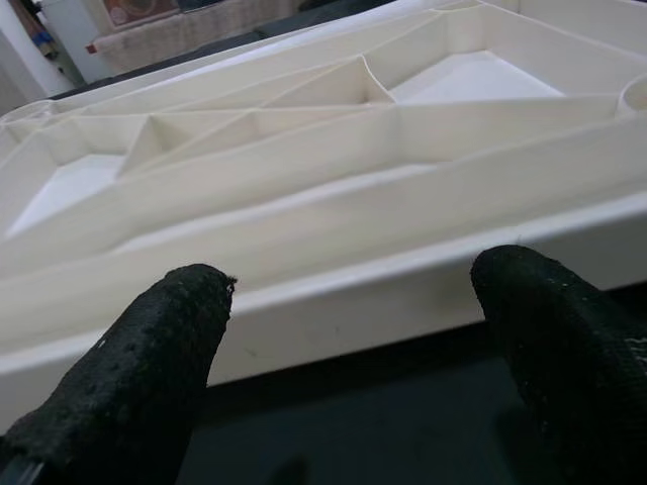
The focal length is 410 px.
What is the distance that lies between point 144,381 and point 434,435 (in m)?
0.096

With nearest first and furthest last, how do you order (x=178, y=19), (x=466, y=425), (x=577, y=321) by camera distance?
(x=577, y=321) → (x=466, y=425) → (x=178, y=19)

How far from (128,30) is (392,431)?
1.097m

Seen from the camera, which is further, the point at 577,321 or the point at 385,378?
the point at 385,378

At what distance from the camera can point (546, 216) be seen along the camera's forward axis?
119mm

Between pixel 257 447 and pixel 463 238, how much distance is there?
9.4cm

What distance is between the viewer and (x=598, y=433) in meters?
0.061

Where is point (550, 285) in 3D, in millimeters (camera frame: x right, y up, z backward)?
(40, -7, -75)

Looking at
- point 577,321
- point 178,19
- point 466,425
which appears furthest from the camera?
point 178,19

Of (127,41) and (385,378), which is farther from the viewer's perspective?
(127,41)

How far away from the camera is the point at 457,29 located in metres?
0.280

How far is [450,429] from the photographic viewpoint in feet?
0.417

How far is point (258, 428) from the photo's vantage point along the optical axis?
0.455 feet

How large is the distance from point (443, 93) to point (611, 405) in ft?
0.689

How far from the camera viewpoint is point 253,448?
0.135 metres

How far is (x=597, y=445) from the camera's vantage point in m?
0.061

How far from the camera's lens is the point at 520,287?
0.270 ft

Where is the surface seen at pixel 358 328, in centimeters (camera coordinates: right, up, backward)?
(0.9, -2.7, -13.3)

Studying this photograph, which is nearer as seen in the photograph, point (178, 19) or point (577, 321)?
point (577, 321)

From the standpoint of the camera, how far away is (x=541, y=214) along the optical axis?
12.1cm

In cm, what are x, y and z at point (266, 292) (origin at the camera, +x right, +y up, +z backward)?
(-1.9, -1.4, -12.1)

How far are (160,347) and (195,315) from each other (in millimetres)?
13

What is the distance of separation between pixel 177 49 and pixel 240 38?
0.550m
